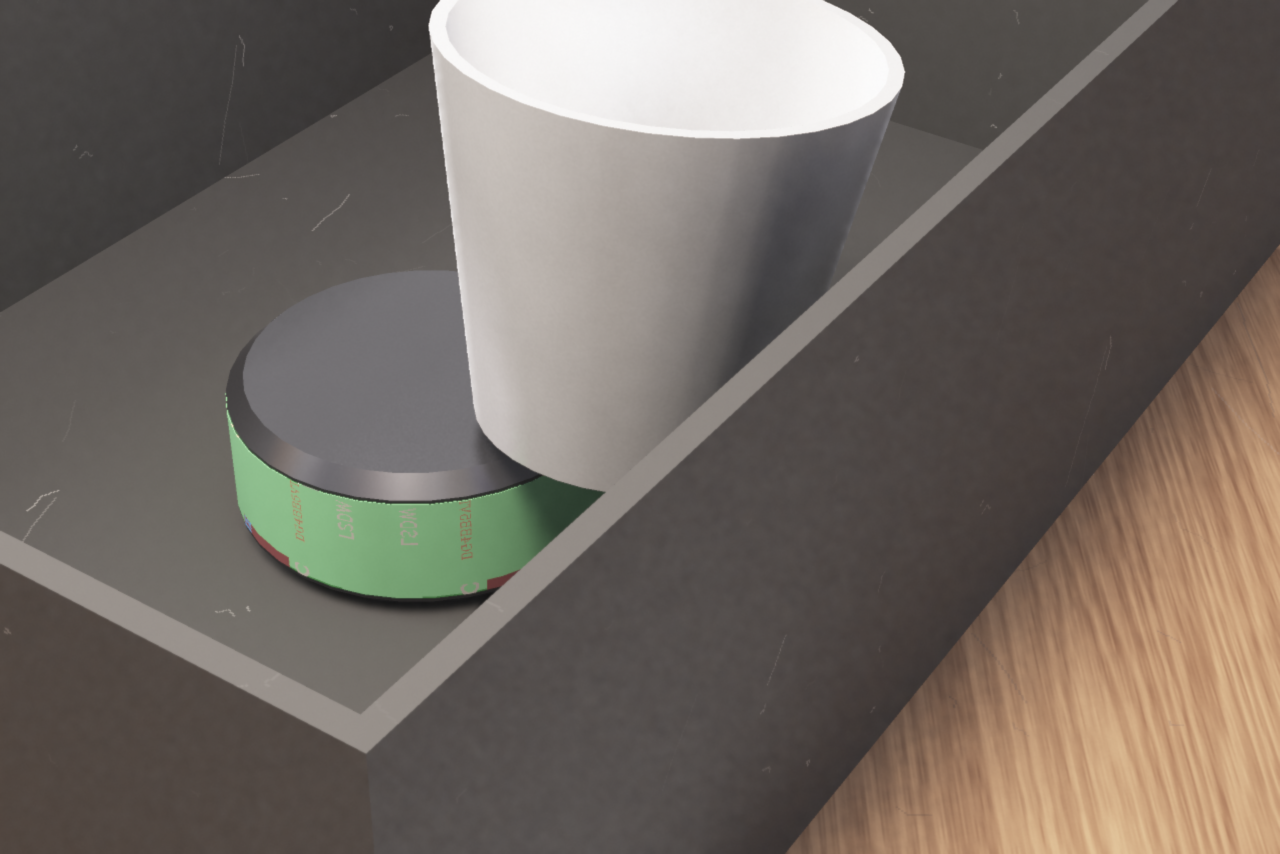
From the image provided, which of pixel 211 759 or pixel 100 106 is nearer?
pixel 211 759

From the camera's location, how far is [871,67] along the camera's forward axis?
0.419 m

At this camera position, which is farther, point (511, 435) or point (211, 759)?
point (511, 435)

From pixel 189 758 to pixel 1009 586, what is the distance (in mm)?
235

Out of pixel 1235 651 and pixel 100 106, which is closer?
pixel 1235 651

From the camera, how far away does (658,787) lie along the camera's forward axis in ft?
1.118

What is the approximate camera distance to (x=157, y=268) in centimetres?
56.2

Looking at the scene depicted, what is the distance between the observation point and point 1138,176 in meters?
0.449

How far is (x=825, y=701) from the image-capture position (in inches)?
15.56

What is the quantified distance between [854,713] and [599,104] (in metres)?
0.139

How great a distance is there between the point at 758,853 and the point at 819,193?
0.397 feet

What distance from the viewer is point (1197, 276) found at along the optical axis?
521 millimetres

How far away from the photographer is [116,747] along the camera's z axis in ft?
0.960

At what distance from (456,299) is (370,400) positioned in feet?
0.140

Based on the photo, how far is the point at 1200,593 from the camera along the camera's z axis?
47.0cm

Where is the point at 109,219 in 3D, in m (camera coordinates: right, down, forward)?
(-0.140, -0.055, 0.566)

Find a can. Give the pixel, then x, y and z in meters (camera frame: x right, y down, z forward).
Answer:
(382, 449), at (-0.053, 0.005, 0.442)

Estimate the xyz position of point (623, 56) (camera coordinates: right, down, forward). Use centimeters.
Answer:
(-0.3, -7.8, 45.0)
